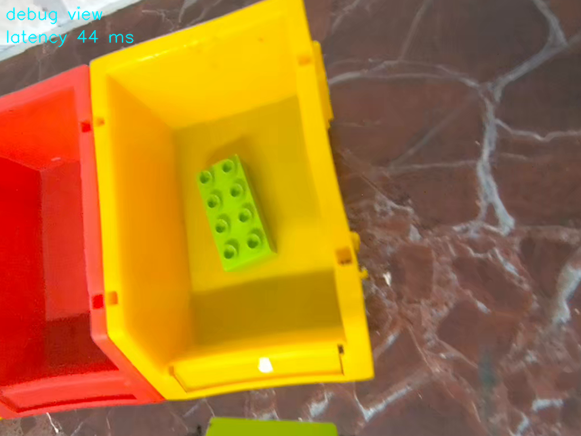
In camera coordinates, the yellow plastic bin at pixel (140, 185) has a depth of 211 millimetres.
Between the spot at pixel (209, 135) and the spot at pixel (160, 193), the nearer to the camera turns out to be the spot at pixel (160, 193).
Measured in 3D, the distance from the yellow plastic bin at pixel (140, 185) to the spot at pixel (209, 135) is 73 millimetres.
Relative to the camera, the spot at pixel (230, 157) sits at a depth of 262 millimetres.
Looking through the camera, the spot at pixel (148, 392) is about 209 millimetres away.
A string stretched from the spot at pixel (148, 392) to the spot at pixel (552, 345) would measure 223 millimetres.
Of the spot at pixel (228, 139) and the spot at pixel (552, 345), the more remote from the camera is the spot at pixel (228, 139).
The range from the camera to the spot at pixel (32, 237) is 276 millimetres.
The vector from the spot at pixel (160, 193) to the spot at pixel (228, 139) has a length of 62 millimetres.
